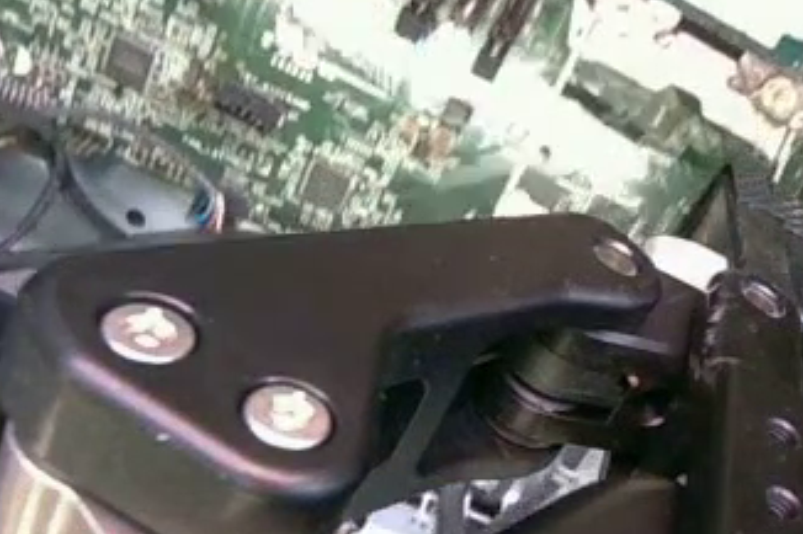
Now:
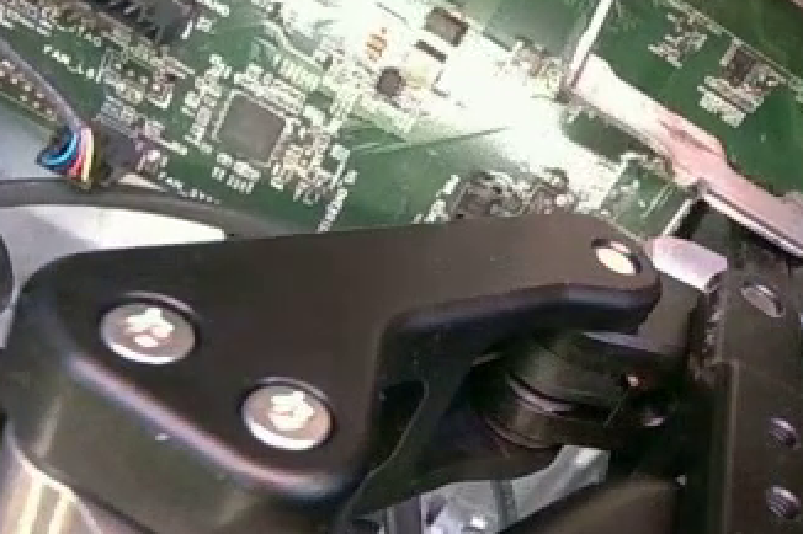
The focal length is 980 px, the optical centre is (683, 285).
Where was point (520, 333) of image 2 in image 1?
on the gripper
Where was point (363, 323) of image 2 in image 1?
on the gripper
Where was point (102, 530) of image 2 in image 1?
on the gripper
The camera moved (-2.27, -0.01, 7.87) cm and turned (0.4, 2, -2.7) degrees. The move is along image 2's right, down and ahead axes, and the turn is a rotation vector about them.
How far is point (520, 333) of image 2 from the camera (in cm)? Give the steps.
In image 1: it moves with the camera, so can't triangulate
Depth ≈ 10.6 cm
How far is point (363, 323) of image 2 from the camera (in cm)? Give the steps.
In image 1: it moves with the camera, so can't triangulate
Depth ≈ 8.5 cm
